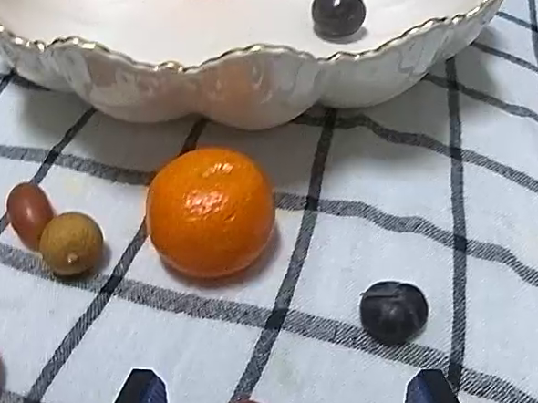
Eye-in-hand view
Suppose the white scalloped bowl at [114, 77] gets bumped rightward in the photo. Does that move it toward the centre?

Yes.

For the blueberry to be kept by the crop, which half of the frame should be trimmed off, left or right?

Left.

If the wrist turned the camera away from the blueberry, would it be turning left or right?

Left.

